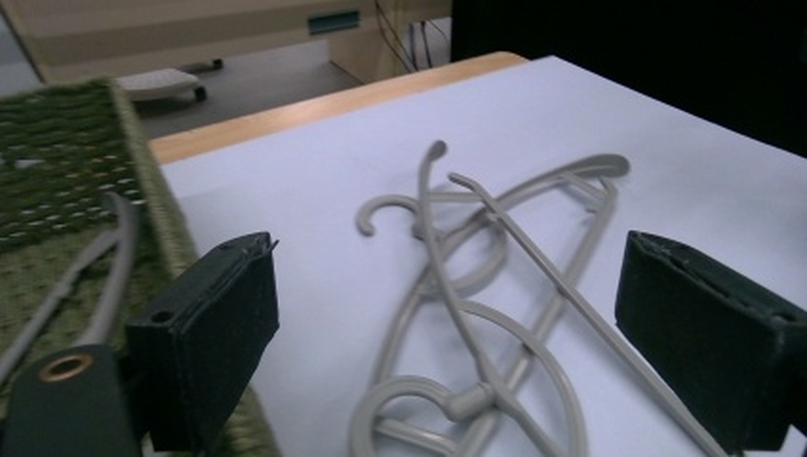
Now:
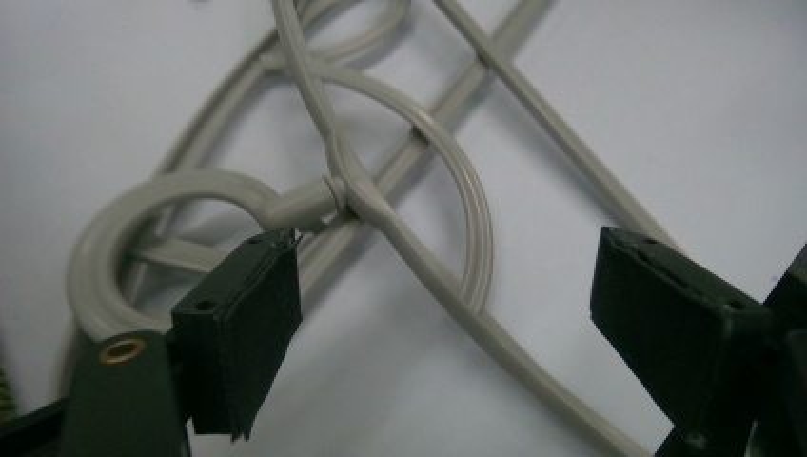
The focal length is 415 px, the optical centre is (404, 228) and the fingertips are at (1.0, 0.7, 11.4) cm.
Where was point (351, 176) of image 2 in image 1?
[494, 381]
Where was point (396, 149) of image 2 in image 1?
[513, 358]
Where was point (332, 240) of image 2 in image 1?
[484, 424]
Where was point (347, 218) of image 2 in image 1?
[491, 408]
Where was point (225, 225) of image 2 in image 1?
[409, 408]
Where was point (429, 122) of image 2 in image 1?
[534, 342]
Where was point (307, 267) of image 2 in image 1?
[471, 442]
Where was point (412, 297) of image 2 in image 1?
out of view
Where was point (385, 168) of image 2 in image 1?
[509, 373]
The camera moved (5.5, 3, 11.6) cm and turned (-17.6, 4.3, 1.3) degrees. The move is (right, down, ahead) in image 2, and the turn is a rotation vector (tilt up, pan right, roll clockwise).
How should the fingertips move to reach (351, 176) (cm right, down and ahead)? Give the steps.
Same point in image 1: (494, 381)
Lens distortion: small
Without the rotation = (494, 381) rotated by (17.6, -4.3, -1.3) degrees = (459, 244)
Parallax in x = 459 − 351 = 108 px
Pixels from centre = 459 − 404 = 55 px
Depth = (focal length × move right − pixels from centre × move ahead) / parallax = (415 × 5.5 − 55 × 11.6) / 108 = (2282.5 − 638) / 108 = 1644.5 / 108 = 15.2 cm
Right of the camera = (x − centre x) × depth / focal length = (351 − 404) × 15.2 / 415 = -1.9 cm
Down from the camera = (y − centre y) × depth / focal length = (176 − 228) × 15.2 / 415 = -1.9 cm
From the fingertips = (right, down, depth) − fingertips = (-1.9, -1.9, 15.2) − (1.0, 0.7, 11.4) = (-2.9, -2.6, 3.8) cm
Between the fingers? no
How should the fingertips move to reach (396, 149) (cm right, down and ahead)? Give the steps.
Same point in image 1: (513, 358)
Lens distortion: small
Without the rotation = (513, 358) rotated by (17.6, -4.3, -1.3) degrees = (477, 223)
Parallax in x = 477 − 396 = 81 px
Pixels from centre = 477 − 404 = 73 px
Depth = (focal length × move right − pixels from centre × move ahead) / parallax = (415 × 5.5 − 73 × 11.6) / 81 = (2282.5 − 846.8) / 81 = 1435.7 / 81 = 17.7 cm
Right of the camera = (x − centre x) × depth / focal length = (396 − 404) × 17.7 / 415 = -0.3 cm
Down from the camera = (y − centre y) × depth / focal length = (149 − 228) × 17.7 / 415 = -3.4 cm
From the fingertips = (right, down, depth) − fingertips = (-0.3, -3.4, 17.7) − (1.0, 0.7, 11.4) = (-1.3, -4.1, 6.3) cm
Between the fingers? no
